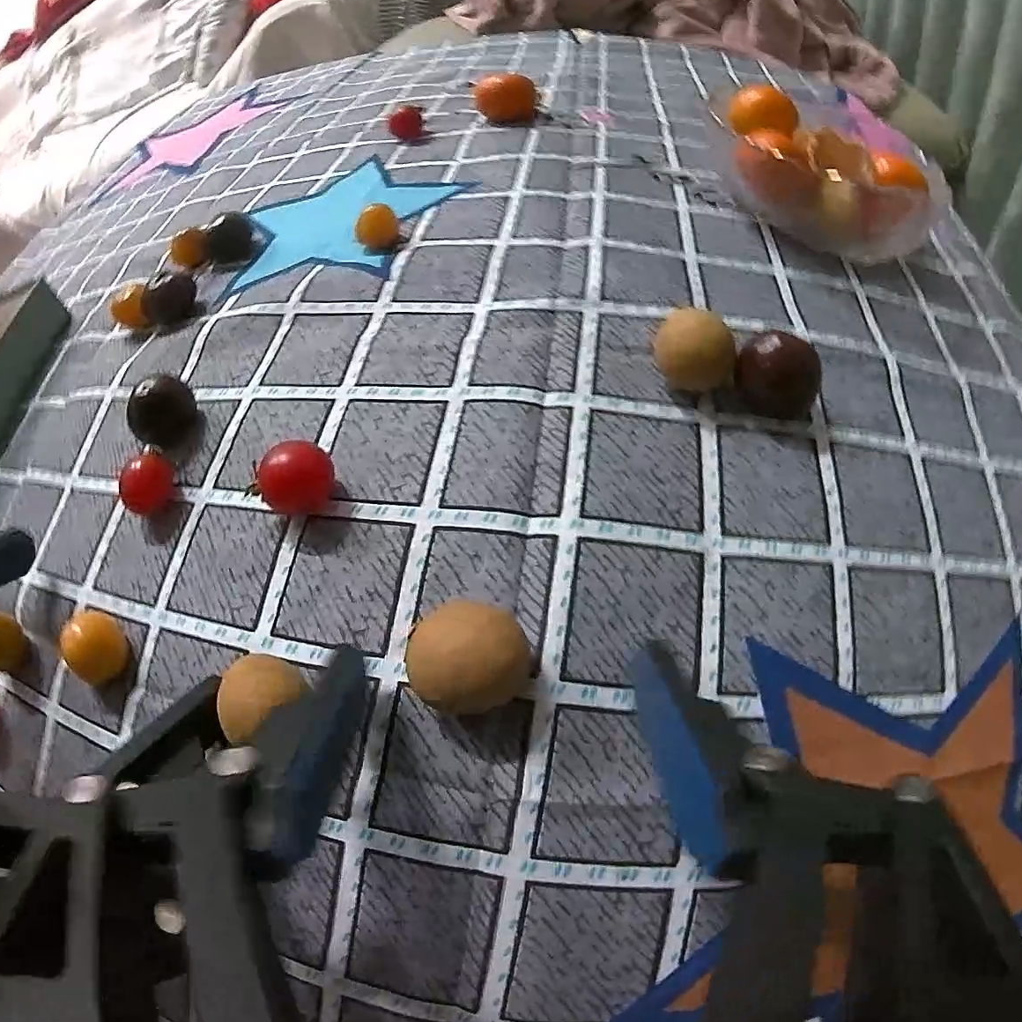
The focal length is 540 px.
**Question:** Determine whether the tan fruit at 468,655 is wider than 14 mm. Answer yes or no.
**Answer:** yes

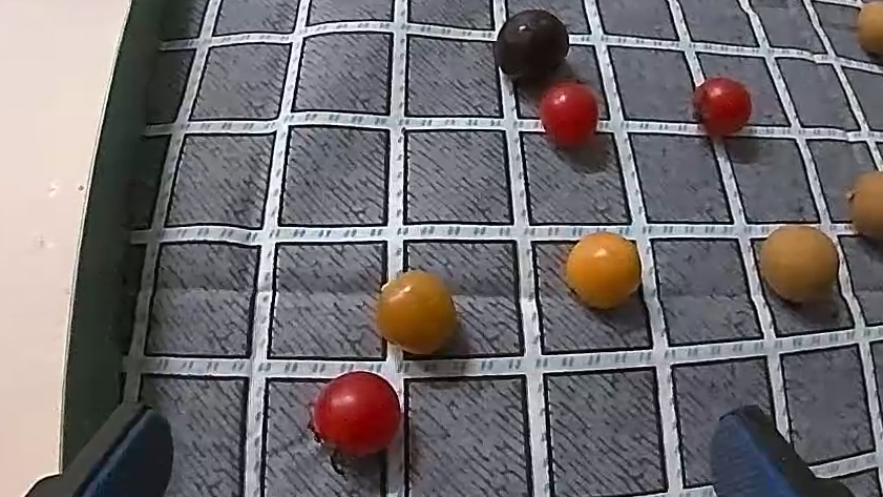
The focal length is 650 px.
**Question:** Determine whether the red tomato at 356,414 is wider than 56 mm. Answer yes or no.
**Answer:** no

